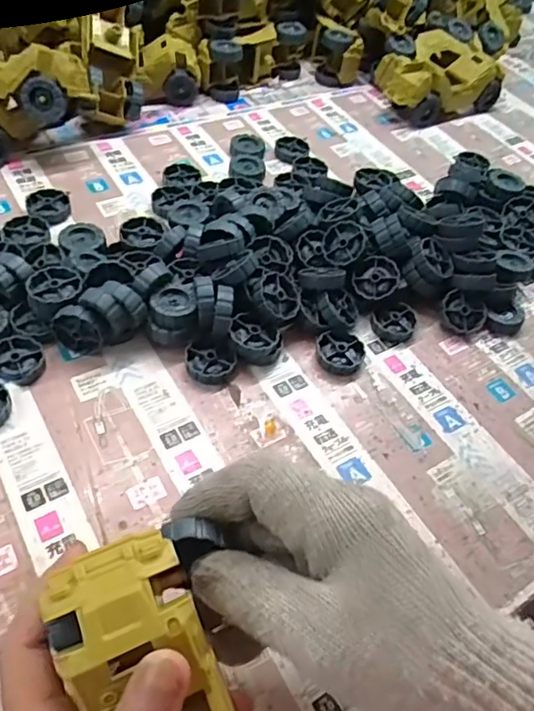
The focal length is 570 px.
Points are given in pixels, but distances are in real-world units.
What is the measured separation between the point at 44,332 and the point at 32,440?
0.293ft

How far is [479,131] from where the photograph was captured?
0.72 metres

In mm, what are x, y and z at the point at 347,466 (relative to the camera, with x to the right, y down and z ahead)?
(58, 80, 406)

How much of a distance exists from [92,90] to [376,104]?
375 millimetres

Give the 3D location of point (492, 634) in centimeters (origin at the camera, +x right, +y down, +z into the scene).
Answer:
(9.0, 11.1, 22.7)

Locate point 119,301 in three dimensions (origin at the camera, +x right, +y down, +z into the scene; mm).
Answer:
(-107, -39, 414)

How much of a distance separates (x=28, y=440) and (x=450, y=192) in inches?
17.63

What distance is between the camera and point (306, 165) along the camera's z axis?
2.029ft

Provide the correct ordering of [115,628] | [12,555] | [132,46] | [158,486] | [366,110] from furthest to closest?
[366,110] → [132,46] → [158,486] → [12,555] → [115,628]

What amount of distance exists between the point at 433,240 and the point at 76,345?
0.32 meters

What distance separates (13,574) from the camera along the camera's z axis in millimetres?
331

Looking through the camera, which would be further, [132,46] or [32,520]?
[132,46]

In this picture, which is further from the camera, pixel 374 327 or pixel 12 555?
pixel 374 327

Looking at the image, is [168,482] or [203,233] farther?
[203,233]

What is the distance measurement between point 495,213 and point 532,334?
5.55 inches

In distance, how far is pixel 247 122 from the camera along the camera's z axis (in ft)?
2.24

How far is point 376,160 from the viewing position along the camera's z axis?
2.164 feet

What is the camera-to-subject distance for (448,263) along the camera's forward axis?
0.51 metres

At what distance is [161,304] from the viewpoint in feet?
1.44

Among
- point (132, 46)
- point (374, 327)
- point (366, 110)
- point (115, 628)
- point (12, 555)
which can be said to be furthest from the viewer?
point (366, 110)

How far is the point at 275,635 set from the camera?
228 millimetres

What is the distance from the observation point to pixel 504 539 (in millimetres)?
384

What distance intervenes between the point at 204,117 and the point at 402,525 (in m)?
0.58
